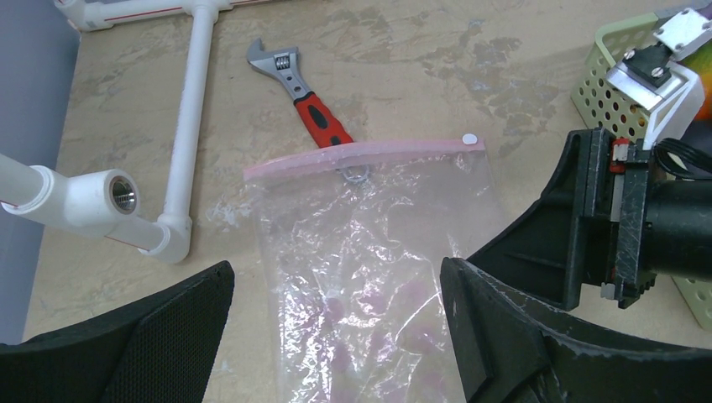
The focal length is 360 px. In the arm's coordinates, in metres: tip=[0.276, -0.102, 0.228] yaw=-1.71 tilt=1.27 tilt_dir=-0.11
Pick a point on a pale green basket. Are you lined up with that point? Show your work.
Pale green basket: pixel (606, 111)
Going straight down, the gripper lands at: (375, 323)
Offset right in the picture ≈ 0.237 m
Offset up in the picture ≈ 0.192 m
Picture right, in the arm's axes = (cos(yaw), sin(yaw)) = (cos(-1.71), sin(-1.71)) = (-0.139, -0.990)
Picture up, in the arm's axes = (-sin(yaw), cos(yaw)) = (0.990, -0.139)
Move = offset right * picture right + offset up * picture up = 0.237 * (-0.139, -0.990) + 0.192 * (0.990, -0.139) = (0.157, -0.261) m
Goal = tip + move = (0.276, -0.102) + (0.157, -0.261) = (0.433, -0.363) m
Length of the move = sqrt(0.157^2 + (-0.261)^2) = 0.305 m
Lined up (within 0.02 m)? 0.305 >= 0.02, so no
